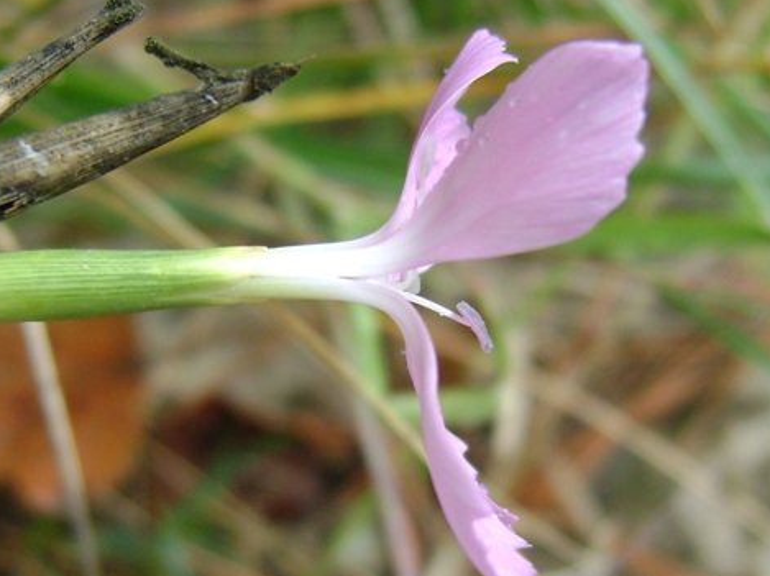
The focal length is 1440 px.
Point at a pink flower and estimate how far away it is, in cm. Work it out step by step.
Position in the image: (476, 219)
Endpoints: (452, 529), (550, 51)
Apparent size = sqrt((550 - 452)^2 + (529 - 51)^2) = 488 px
Actual size: about 2.1 cm
Distance from the camera = focal length * actual size / apparent size = 1440 * 2.1 / 488 = 6.2 cm
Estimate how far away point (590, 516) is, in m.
0.143
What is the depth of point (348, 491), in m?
0.143
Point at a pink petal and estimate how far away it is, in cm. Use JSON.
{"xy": [450, 458], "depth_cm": 6.4}
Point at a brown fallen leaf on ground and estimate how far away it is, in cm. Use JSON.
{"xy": [5, 406], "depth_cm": 12.8}
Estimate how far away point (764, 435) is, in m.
0.146
